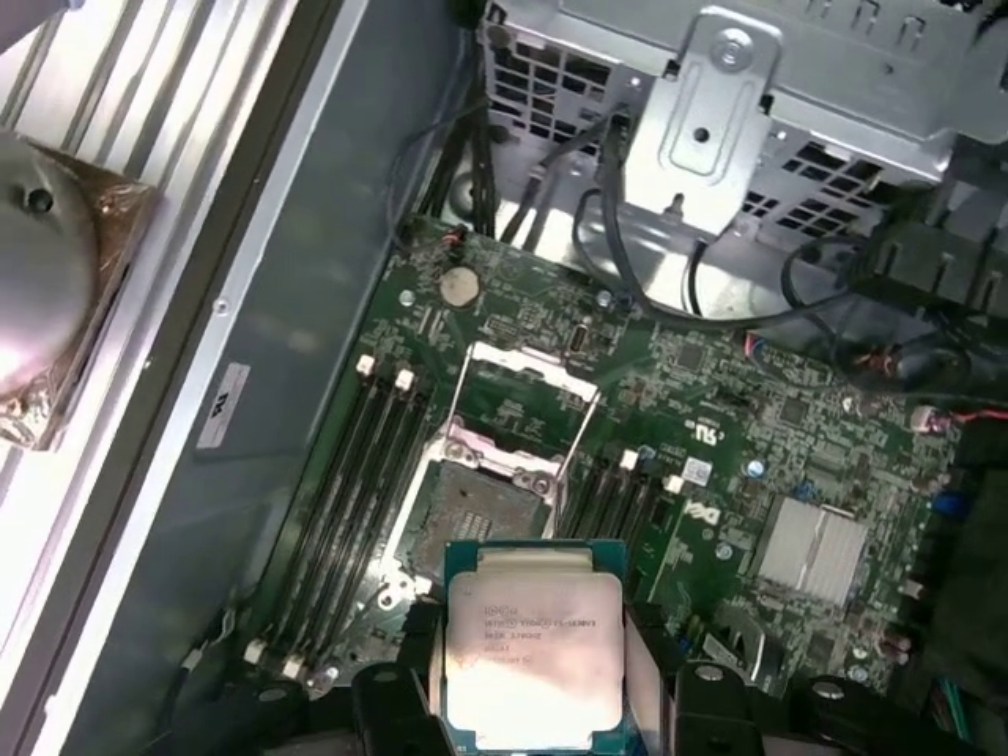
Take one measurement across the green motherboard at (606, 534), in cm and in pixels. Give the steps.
Actual size ≈ 29.9 cm
Opposite edges: (322, 427), (882, 638)
Size in pixels = √((882 - 322)² + (638 - 427)²) = 598 px
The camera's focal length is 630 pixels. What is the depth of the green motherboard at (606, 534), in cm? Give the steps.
Depth = focal length × actual size / size in pixels = 630 × 29.9 / 598 = 31.5 cm
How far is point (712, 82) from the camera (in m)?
0.243
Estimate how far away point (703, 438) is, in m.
0.315
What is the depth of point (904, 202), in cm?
25.7
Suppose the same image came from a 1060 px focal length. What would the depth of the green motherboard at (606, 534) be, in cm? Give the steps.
Depth = focal length × actual size / size in pixels = 1060 × 29.9 / 598 = 53.0 cm
